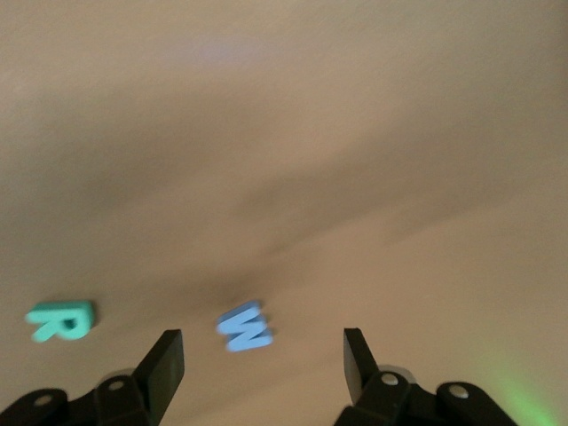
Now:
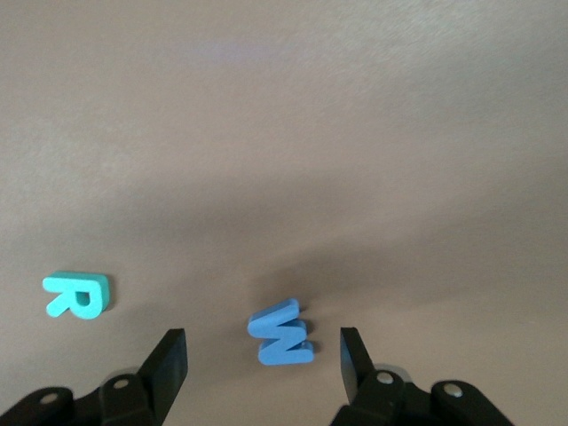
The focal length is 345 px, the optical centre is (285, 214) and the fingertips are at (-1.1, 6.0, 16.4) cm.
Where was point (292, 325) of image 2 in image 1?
[255, 321]
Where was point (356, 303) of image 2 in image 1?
[302, 297]
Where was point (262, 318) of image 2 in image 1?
[229, 319]
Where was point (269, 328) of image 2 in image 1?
[236, 326]
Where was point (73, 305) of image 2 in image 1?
[59, 330]
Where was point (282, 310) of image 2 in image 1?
[245, 311]
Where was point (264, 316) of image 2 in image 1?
[231, 317]
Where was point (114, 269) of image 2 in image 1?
[94, 295]
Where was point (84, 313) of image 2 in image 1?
[71, 335]
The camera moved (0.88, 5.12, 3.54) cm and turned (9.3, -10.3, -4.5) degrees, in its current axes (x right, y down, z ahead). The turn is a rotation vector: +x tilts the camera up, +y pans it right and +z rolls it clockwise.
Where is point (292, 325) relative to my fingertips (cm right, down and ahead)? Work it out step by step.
In image 1: (255, 321)
Lens distortion: small
Corrected for the turn = (255, 321) rotated by (-9.3, 10.3, 4.5) degrees = (306, 386)
Shift in y = 386 − 325 = 61 px
Pixels from centre = 386 − 214 = 172 px
Depth = (focal length × move down − pixels from centre × move ahead) ÷ shift = (345 × 5.12 − 172 × 3.54) ÷ 61 = (1766.4 − 608.88) ÷ 61 = 1157.52 ÷ 61 = 19.0 cm
Right of the camera = (x − centre x) × depth ÷ focal length = (292 − 285) × 19.0 ÷ 345 = 0.4 cm
Down from the camera = (y − centre y) × depth ÷ focal length = (325 − 214) × 19.0 ÷ 345 = 6.1 cm
Offset = (right, down, depth) − fingertips = (0.4, 6.1, 19.0) − (-1.1, 6.0, 16.4) = (1.5, 0.1, 2.6) cm
If I closed now, would that point be between the fingertips? no
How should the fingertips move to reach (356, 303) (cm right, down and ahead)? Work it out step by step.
In image 1: (302, 297)
Lens distortion: small
Corrected for the turn = (302, 297) rotated by (-9.3, 10.3, 4.5) degrees = (359, 366)
Shift in y = 366 − 303 = 63 px
Pixels from centre = 366 − 214 = 152 px
Depth = (focal length × move down − pixels from centre × move ahead) ÷ shift = (345 × 5.12 − 152 × 3.54) ÷ 63 = (1766.4 − 538.08) ÷ 63 = 1228.32 ÷ 63 = 19.5 cm
Right of the camera = (x − centre x) × depth ÷ focal length = (356 − 285) × 19.5 ÷ 345 = 4.0 cm
Down from the camera = (y − centre y) × depth ÷ focal length = (303 − 214) × 19.5 ÷ 345 = 5.0 cm
Offset = (right, down, depth) − fingertips = (4.0, 5.0, 19.5) − (-1.1, 6.0, 16.4) = (5.1, -1.0, 3.1) cm
If I closed now, would that point be between the fingertips? no
